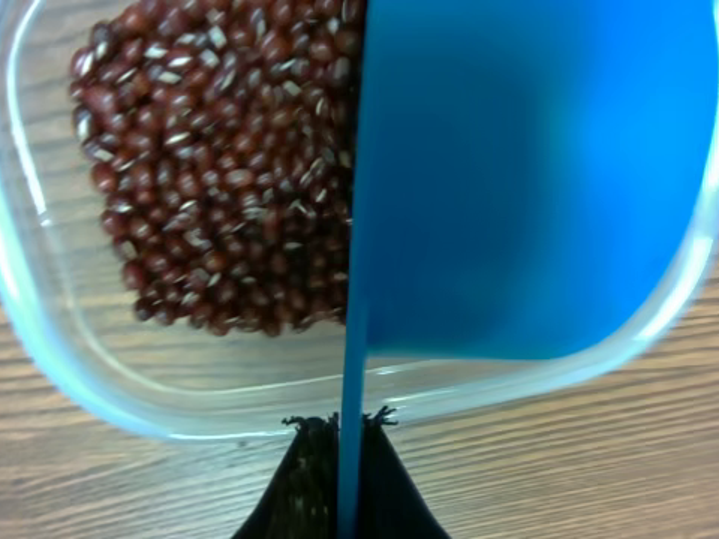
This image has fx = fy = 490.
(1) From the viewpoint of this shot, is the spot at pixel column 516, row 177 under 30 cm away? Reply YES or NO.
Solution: YES.
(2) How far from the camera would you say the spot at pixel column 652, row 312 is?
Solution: Approx. 20.0 cm.
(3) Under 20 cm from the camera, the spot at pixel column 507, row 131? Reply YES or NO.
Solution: YES.
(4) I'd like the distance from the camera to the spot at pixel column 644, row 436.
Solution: Approx. 22.0 cm.
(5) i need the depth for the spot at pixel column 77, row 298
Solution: Approx. 17.1 cm.
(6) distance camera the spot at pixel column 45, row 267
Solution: Approx. 16.7 cm.
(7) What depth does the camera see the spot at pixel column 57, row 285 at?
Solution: Approx. 16.9 cm.
